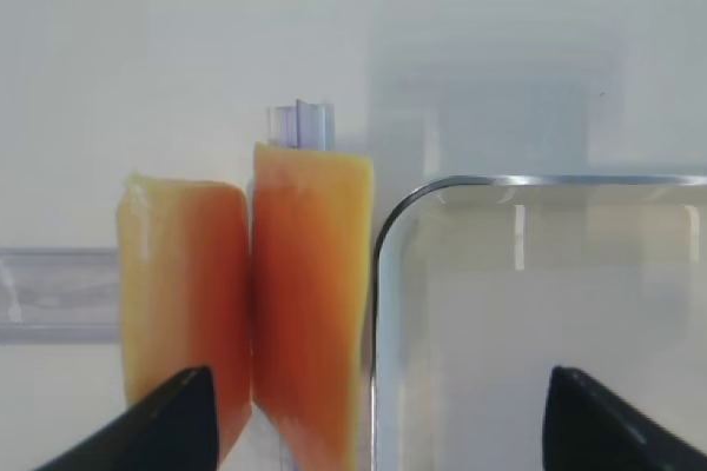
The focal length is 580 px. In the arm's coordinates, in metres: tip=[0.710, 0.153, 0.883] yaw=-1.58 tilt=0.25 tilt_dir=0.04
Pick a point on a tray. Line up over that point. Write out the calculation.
Tray: at (397, 353)
Going straight down, the gripper lands at: (378, 302)
Offset right in the image ≈ 0.007 m
Offset up in the image ≈ -0.020 m
Image right, in the arm's axes = (cos(yaw), sin(yaw)) = (cos(-1.58), sin(-1.58)) = (-0.009, -1.000)
Image up, in the arm's axes = (-sin(yaw), cos(yaw)) = (1.000, -0.009)
Move = offset right × image right + offset up × image up = 0.007 × (-0.009, -1.000) + (-0.020) × (1.000, -0.009) = (-0.020, -0.007) m
New position = tip + move = (0.710, 0.153) + (-0.020, -0.007) = (0.690, 0.146) m
Distance to move = √((-0.020)² + (-0.007)²) = 0.021 m
Lined up before the move (within 0.02 m)? 0.021 ≥ 0.02, so no
